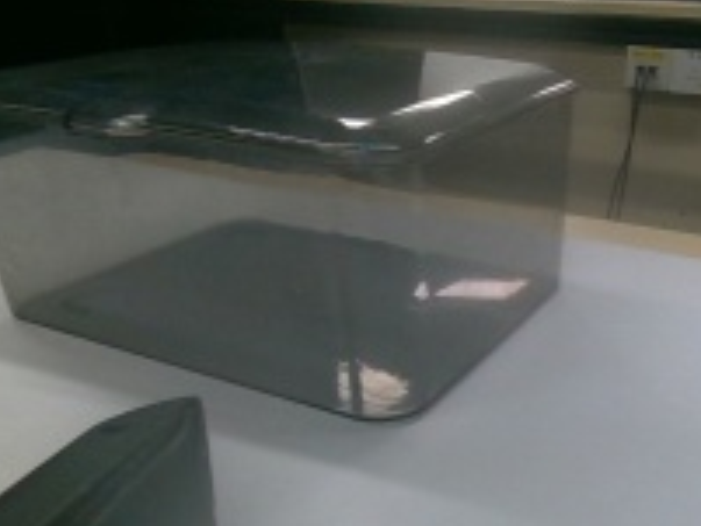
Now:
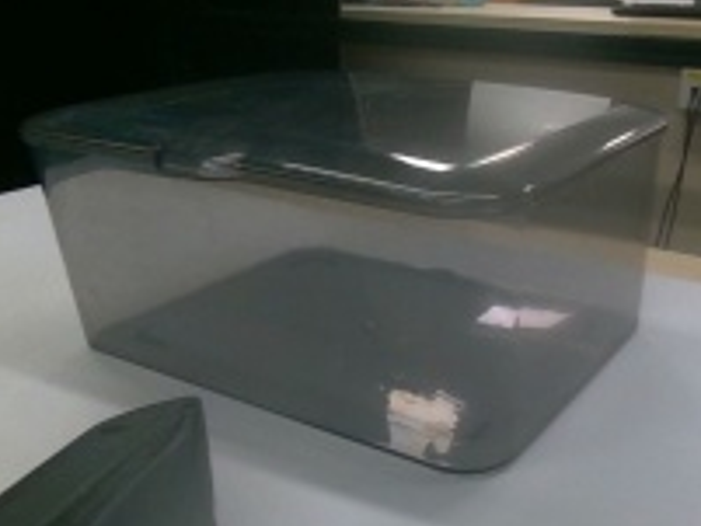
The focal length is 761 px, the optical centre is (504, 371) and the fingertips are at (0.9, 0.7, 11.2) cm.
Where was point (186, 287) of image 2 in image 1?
[106, 252]
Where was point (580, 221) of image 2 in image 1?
[490, 177]
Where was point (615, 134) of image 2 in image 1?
[528, 92]
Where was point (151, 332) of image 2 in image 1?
[76, 301]
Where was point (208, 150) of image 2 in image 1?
[116, 111]
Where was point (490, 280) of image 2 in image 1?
[397, 233]
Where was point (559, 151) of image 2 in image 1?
[467, 107]
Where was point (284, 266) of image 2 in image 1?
[213, 238]
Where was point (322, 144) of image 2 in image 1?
[229, 103]
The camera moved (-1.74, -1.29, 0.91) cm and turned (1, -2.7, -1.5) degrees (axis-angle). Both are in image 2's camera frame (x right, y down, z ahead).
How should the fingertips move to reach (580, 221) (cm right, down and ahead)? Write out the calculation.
Same point in image 1: (490, 177)
Lens distortion: small
With the camera's turn undone = (490, 177) rotated by (-1, 2.7, 1.5) degrees = (531, 191)
Disparity in x = 531 − 580 = -49 px
Pixels from centre = 531 − 504 = 27 px
Depth = (focal length × move right − pixels from centre × move ahead) / disparity = (761 × (-1.74) − 27 × 0.91) / (-49) = (-1324.14 − 24.57) / (-49) = -1348.71 / (-49) = 27.5 cm
Right of the camera = (x − centre x) × depth / focal length = (580 − 504) × 27.5 / 761 = 2.7 cm
Down from the camera = (y − centre y) × depth / focal length = (221 − 371) × 27.5 / 761 = -5.4 cm
Offset = (right, down, depth) − fingertips = (2.7, -5.4, 27.5) − (0.9, 0.7, 11.2) = (1.8, -6.1, 16.3) cm
Between the fingers? no
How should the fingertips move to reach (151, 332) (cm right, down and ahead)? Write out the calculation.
Same point in image 1: (76, 301)
Lens distortion: small, but the point shifts too little to triangulate reliably
Depth ≈ 31.8 cm
Right of the camera = (x − centre x) × depth / focal length = (151 − 504) × 31.8 / 761 = -14.8 cm
Down from the camera = (y − centre y) × depth / focal length = (332 − 371) × 31.8 / 761 = -1.6 cm
Offset = (right, down, depth) − fingertips = (-14.8, -1.6, 31.8) − (0.9, 0.7, 11.2) = (-15.7, -2.3, 20.6) cm
Between the fingers? no
